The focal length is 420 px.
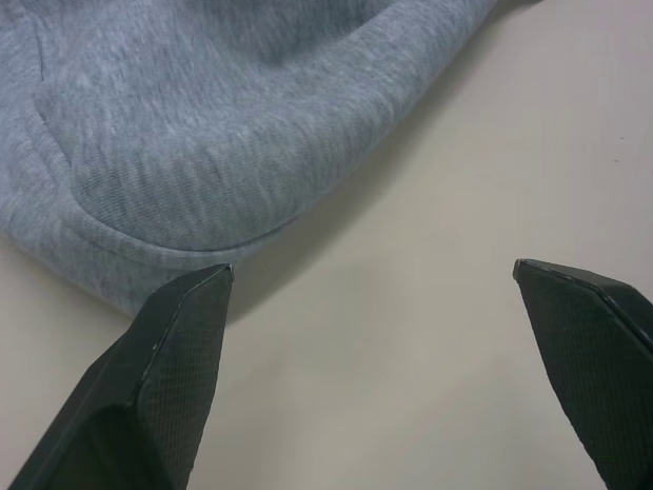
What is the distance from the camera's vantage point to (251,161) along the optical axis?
0.341ft

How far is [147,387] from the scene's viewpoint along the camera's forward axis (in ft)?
0.191

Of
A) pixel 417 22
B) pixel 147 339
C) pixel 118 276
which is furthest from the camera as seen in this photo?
pixel 417 22

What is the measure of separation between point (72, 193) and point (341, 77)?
0.082 metres

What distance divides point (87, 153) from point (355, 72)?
79mm

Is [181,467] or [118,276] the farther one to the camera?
[118,276]

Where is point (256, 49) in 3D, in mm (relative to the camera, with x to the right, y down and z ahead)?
(-25, -69, 145)

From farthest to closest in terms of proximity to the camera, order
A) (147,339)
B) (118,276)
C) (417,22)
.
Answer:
(417,22), (118,276), (147,339)

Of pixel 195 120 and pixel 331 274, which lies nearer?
pixel 195 120

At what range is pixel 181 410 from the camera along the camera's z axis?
0.068 m

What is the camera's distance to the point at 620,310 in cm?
6.7

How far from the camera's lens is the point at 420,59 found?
135 mm

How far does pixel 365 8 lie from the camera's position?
0.491 feet

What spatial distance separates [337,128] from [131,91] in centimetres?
6.0

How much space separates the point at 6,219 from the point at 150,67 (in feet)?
0.192

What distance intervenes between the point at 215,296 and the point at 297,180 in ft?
0.130

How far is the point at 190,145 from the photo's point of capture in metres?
0.102

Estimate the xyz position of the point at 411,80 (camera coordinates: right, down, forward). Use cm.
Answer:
(2.7, -5.3, 13.3)

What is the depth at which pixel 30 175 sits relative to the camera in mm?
112

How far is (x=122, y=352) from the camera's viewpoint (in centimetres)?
6.2

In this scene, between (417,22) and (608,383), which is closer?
(608,383)

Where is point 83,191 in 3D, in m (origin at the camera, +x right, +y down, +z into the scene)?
(-0.060, -0.013, 0.103)

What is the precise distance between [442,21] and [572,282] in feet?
0.339
